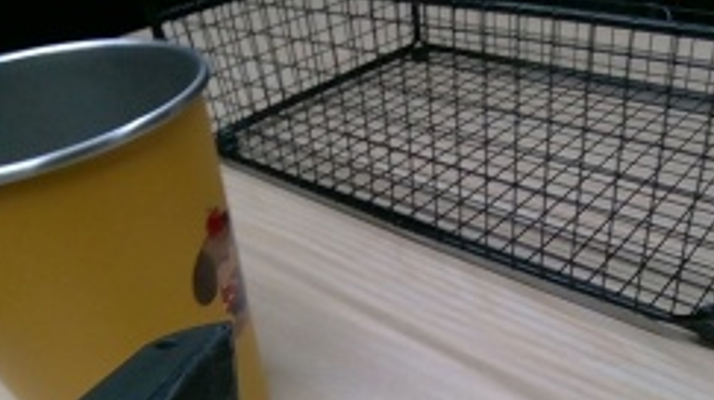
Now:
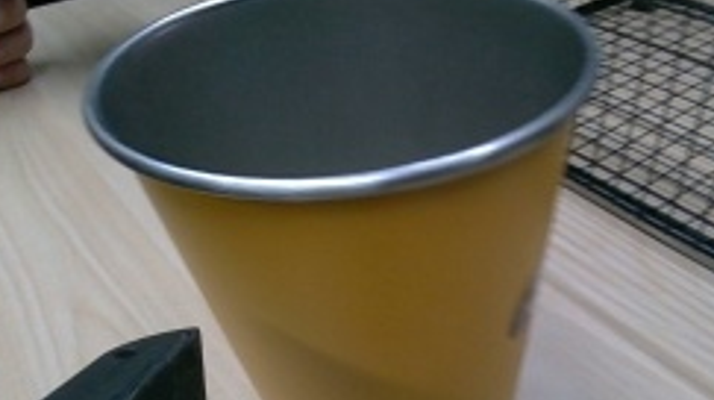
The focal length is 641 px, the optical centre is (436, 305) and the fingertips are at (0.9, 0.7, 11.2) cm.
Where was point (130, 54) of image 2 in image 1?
out of view
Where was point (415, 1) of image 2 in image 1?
[79, 63]
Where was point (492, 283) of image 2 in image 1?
[160, 248]
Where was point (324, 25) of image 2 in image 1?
[9, 89]
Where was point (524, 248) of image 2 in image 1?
[190, 215]
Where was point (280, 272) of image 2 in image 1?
out of view
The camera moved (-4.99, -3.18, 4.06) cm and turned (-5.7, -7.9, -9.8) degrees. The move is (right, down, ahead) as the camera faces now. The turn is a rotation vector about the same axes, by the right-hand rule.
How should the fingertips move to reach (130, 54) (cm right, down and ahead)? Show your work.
Same point in image 1: out of view, so can't triangulate
Depth ≈ 11.3 cm
Right of the camera = (x - centre x) × depth / focal length = (130 - 436) × 11.3 / 641 = -5.4 cm
Down from the camera = (y - centre y) × depth / focal length = (54 - 305) × 11.3 / 641 = -4.4 cm
From the fingertips = (right, down, depth) - fingertips = (-5.4, -4.4, 11.3) - (0.9, 0.7, 11.2) = (-6.3, -5.1, 0.1) cm
Is that point where the fingertips would close? no
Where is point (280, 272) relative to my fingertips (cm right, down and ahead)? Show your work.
Same point in image 1: out of view, so can't triangulate
Depth ≈ 9.3 cm
Right of the camera = (x - centre x) × depth / focal length = (280 - 436) × 9.3 / 641 = -2.3 cm
Down from the camera = (y - centre y) × depth / focal length = (272 - 305) × 9.3 / 641 = -0.5 cm
From the fingertips = (right, down, depth) - fingertips = (-2.3, -0.5, 9.3) - (0.9, 0.7, 11.2) = (-3.2, -1.2, -1.9) cm
Is that point where the fingertips would close? maybe
